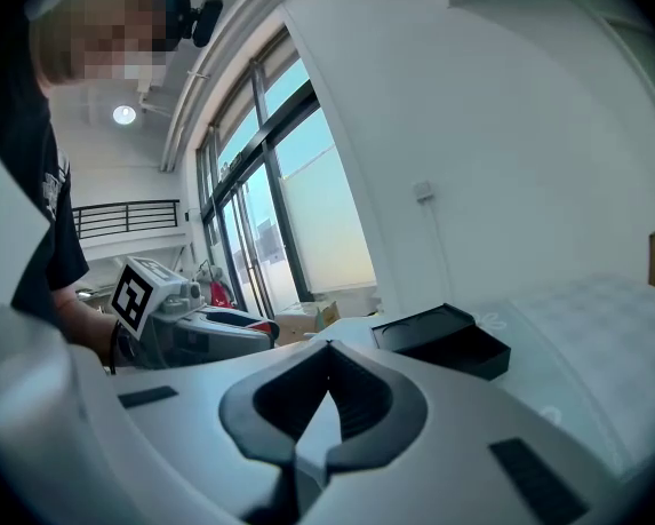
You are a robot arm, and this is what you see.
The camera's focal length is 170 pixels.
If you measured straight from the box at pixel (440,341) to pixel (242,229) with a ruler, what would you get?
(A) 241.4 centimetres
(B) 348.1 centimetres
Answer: A
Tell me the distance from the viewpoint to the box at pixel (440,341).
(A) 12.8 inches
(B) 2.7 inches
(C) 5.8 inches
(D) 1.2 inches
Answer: A
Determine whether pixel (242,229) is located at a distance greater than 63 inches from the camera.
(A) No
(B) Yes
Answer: B
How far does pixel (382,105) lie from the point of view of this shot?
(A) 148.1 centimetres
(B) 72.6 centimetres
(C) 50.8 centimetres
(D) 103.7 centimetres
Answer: B
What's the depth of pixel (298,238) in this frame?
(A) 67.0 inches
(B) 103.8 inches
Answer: A
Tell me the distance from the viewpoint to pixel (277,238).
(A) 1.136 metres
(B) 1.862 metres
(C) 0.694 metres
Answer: B
